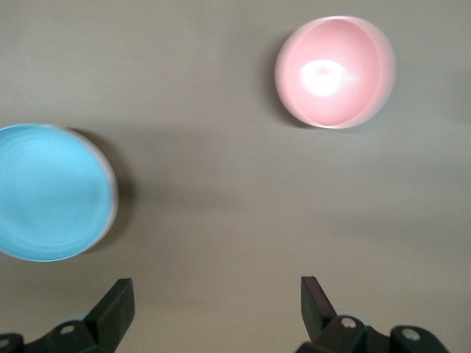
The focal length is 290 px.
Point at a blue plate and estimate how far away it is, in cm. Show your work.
Location: (57, 184)
Endpoints: (58, 128), (58, 259)
Apparent span = 259 - 128 = 131 px
Physical span ≈ 19.7 cm
Distance = focal length · physical span / apparent span = 290 · 19.7 / 131 = 43.6 cm
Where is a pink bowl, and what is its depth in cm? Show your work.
Location: (335, 69)
Endpoints: (335, 16), (335, 127)
Apparent span = 127 - 16 = 111 px
Physical span ≈ 13.8 cm
Distance = focal length · physical span / apparent span = 290 · 13.8 / 111 = 36.1 cm
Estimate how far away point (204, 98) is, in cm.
41.4
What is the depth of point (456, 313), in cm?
47.1
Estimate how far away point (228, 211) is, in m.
0.446
